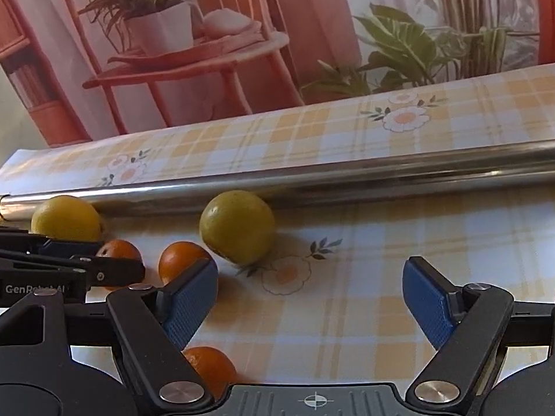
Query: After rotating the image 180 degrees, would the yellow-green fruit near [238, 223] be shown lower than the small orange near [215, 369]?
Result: yes
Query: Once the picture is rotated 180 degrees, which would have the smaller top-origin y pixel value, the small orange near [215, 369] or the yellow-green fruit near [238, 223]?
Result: the small orange
